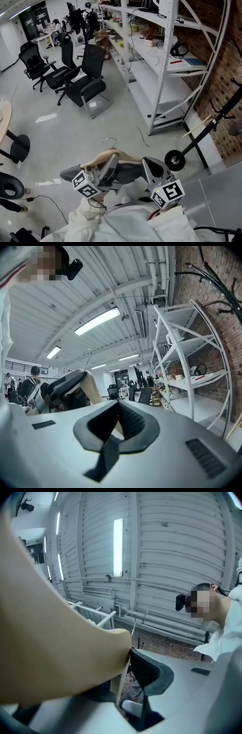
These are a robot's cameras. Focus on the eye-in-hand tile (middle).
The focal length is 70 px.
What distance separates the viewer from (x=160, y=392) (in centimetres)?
243.1

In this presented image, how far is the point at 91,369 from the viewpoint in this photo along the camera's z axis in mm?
4302

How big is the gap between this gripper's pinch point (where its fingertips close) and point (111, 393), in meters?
3.37

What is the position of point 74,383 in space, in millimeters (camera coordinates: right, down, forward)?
(-117, 41, 157)

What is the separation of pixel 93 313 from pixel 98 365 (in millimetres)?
3037

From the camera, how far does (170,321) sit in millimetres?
836

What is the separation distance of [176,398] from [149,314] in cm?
205.7

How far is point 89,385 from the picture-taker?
16.5 cm

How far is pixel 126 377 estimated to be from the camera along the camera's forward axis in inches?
171.05

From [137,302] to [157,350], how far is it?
1284 millimetres

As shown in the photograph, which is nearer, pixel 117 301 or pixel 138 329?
pixel 117 301

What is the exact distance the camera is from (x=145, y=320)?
68.84 inches

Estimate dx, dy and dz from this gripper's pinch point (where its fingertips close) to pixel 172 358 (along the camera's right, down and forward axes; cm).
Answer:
(96.4, -20.2, 106.8)

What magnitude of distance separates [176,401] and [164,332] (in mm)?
1360

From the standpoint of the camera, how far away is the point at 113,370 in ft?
14.17

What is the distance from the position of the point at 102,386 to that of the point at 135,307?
392.5 centimetres

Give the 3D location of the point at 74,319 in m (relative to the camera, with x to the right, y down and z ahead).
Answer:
(-1.092, -1.125, 1.316)

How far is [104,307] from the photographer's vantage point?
1.40 metres

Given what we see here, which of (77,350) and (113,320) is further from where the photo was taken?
(77,350)

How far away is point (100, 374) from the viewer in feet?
13.85

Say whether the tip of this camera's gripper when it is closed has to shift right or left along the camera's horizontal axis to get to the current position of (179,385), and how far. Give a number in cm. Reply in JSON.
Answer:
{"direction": "right", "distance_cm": 71.1}

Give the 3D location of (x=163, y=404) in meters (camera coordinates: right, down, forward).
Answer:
(1.444, 1.279, 2.066)

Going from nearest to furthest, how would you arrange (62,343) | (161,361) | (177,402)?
(177,402)
(161,361)
(62,343)

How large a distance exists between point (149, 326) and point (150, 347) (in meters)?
2.49

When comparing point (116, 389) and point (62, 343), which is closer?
point (62, 343)

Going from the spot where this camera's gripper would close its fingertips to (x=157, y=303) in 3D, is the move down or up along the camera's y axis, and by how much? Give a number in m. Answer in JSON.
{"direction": "up", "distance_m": 1.423}

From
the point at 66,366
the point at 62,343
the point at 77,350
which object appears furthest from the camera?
the point at 66,366
